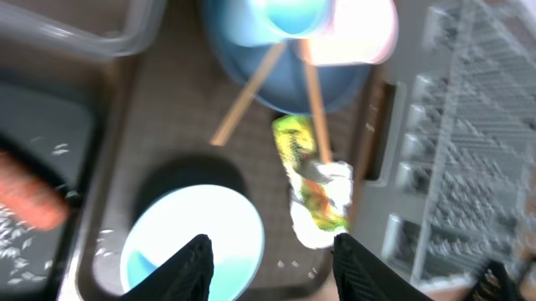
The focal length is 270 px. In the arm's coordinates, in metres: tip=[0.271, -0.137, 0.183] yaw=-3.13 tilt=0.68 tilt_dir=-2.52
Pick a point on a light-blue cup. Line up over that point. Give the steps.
Light-blue cup: pixel (263, 22)
Spot straight below the gripper: (157, 171)
Error right in the picture ≈ 0.059 m
Error up in the picture ≈ 0.119 m
Picture right, in the arm's axes = (cos(yaw), sin(yaw)) = (cos(-3.13), sin(-3.13)) = (-1.000, -0.012)
Picture up, in the arm's axes = (-sin(yaw), cos(yaw)) = (0.012, -1.000)
Move = error right · picture right + error up · picture up = 0.059 · (-1.000, -0.012) + 0.119 · (0.012, -1.000) = (-0.058, -0.120) m
Goal = tip + move = (0.271, -0.137) + (-0.058, -0.120) = (0.213, -0.257) m
Distance to move = √((-0.058)² + (-0.120)²) = 0.133 m
Lined up before the move (within 0.02 m)? 0.133 ≥ 0.02, so no
